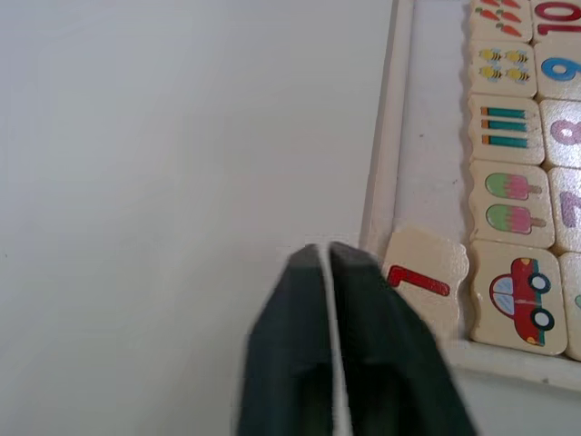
- The red digit located at (424, 284) — depth? Tell me briefly.
- Somewhere near 5 inches.
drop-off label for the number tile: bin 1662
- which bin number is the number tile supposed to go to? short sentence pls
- The number tile goes to bin 1662.
- Compute the norm of the vector from the point at (407, 65) to the red digit located at (424, 284). Tell me briefly.
- The distance is about 4 inches.
- Estimate depth: the point at (325, 185). Tell me briefly.
- It's roughly 6 inches from the lens.
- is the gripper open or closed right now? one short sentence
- The gripper looks closed or very nearly closed, with just a thin pale line between its dark fingers.
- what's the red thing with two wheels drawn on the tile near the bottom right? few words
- a red car or truck
- What depth would a depth sensor at the camera report for the point at (534, 199)? Tell me briefly.
- It's roughly 5 inches from the lens.
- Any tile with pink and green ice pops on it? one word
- Yes
